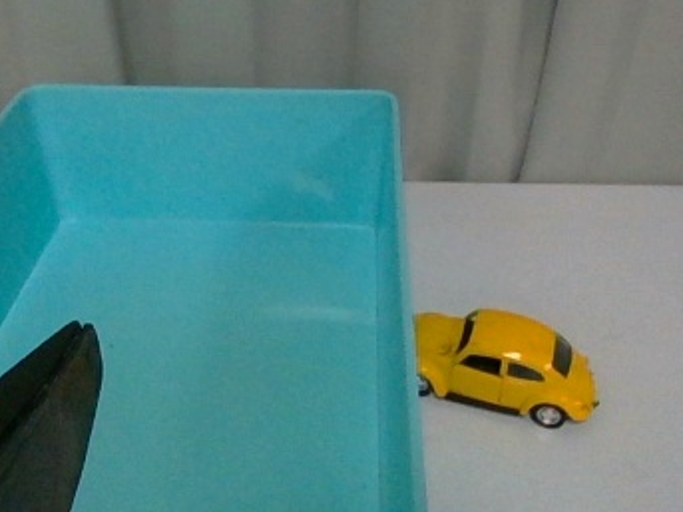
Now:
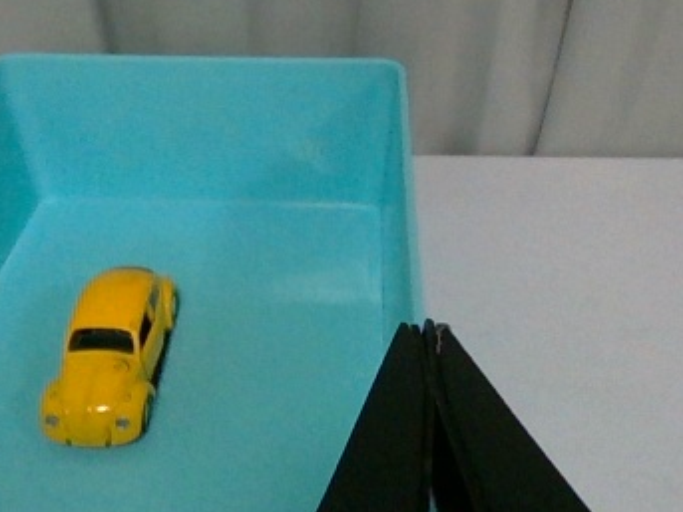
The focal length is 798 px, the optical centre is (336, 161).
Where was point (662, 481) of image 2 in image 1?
[627, 473]
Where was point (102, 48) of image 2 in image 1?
[121, 79]
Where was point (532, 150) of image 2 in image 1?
[517, 177]
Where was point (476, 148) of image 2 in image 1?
[464, 175]
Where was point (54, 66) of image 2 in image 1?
[76, 98]
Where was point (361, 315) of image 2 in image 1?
[355, 332]
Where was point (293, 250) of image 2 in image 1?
[293, 266]
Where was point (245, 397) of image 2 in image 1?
[249, 398]
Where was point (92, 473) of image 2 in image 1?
[110, 464]
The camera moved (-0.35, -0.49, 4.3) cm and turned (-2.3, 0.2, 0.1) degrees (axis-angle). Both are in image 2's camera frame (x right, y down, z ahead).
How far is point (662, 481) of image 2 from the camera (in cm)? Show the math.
Same point in image 1: (627, 473)
Lens distortion: small
Corrected for the turn = (627, 473) rotated by (2.3, -0.2, -0.1) degrees = (620, 436)
Shift in y = 436 − 481 = -45 px
Pixels from centre = 436 − 161 = 275 px
Depth = (focal length × move down − pixels from centre × move ahead) / shift = (798 × (-0.49) − 275 × 4.3) / (-45) = (-391.02 − 1182.5) / (-45) = -1573.52 / (-45) = 35.0 cm
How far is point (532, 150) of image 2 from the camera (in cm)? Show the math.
Same point in image 1: (517, 177)
Lens distortion: small
Corrected for the turn = (517, 177) rotated by (2.3, -0.2, -0.1) degrees = (514, 145)
Shift in x = 514 − 532 = -18 px
Pixels from centre = 514 − 336 = 178 px
Depth = (focal length × move right − pixels from centre × move ahead) / shift = (798 × (-0.35) − 178 × 4.3) / (-18) = (-279.3 − 765.4) / (-18) = -1044.7 / (-18) = 58.0 cm
